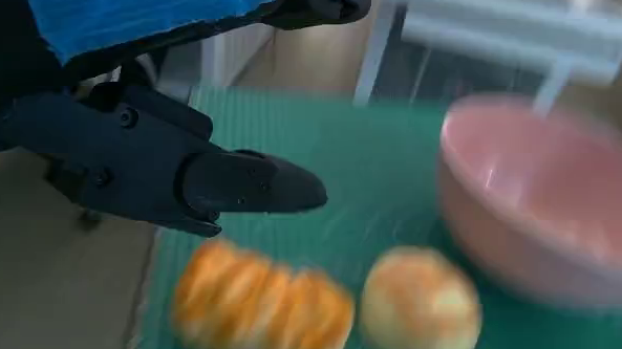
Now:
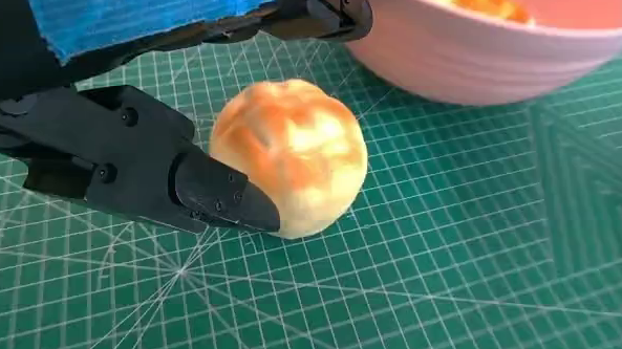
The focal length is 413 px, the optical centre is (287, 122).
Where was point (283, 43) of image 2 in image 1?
[397, 203]
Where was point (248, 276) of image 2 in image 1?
out of view
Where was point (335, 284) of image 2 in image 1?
out of view
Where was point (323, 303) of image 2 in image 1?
out of view
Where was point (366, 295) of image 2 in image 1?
out of view
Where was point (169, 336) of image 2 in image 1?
out of view
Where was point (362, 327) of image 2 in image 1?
out of view
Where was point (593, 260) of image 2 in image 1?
out of view
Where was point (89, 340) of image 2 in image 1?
out of view
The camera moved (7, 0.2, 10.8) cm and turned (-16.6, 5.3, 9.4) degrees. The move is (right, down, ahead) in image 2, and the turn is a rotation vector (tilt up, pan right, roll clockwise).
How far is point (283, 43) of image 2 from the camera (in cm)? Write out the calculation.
In image 1: (397, 203)
Lens distortion: small
Corrected for the turn = (397, 203) rotated by (16.6, -5.3, -9.4) degrees = (358, 67)
Disparity in x = 358 - 283 = 75 px
Pixels from centre = 358 - 287 = 71 px
Depth = (focal length * move right - pixels from centre * move ahead) / disparity = (413 * 7 - 71 * 10.8) / 75 = (2891 - 766.8) / 75 = 2124.2 / 75 = 28.3 cm
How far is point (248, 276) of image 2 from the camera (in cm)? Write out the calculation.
In image 1: out of view, so can't triangulate
Depth by eye: about 18.1 cm
